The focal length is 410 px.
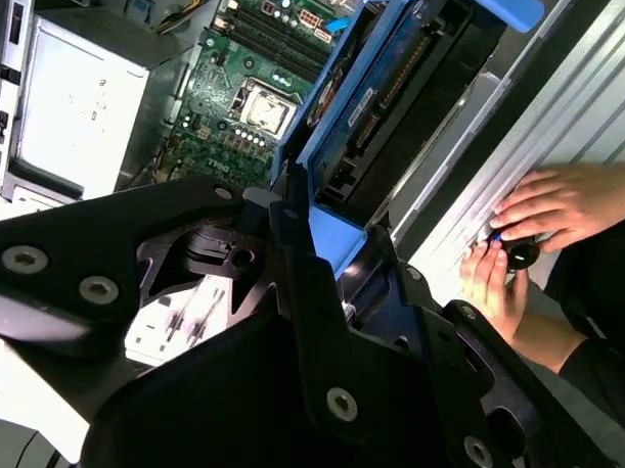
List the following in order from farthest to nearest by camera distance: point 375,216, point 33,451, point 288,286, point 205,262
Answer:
point 33,451 → point 375,216 → point 205,262 → point 288,286

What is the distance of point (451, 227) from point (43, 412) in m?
0.548

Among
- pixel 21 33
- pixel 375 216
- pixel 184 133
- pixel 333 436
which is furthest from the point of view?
pixel 184 133

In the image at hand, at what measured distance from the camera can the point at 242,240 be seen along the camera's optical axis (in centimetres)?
10.6

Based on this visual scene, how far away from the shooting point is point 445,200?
1.109ft

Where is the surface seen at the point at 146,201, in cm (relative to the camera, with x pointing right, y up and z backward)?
(-3.7, 0.7, -9.0)

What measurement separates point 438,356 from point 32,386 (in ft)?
0.248

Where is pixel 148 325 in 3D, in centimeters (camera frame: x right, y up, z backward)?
(-25.0, -14.0, -61.3)

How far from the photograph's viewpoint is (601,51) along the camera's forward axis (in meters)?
0.445

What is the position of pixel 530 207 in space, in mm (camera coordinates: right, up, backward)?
(267, 32, -498)

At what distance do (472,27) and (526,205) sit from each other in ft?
1.442

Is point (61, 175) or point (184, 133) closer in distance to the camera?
point (61, 175)

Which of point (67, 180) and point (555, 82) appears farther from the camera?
point (555, 82)

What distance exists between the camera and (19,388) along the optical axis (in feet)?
0.206

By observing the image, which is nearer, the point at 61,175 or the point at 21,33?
the point at 21,33

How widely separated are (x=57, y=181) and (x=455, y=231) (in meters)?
0.471

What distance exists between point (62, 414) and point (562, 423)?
0.102 metres

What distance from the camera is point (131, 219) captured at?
8.3cm

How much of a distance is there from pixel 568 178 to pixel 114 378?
0.556m

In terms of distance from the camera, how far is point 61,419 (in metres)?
0.060

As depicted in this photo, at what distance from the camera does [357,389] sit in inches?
2.74

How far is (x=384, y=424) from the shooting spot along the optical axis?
0.234ft

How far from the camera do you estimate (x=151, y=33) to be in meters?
0.381
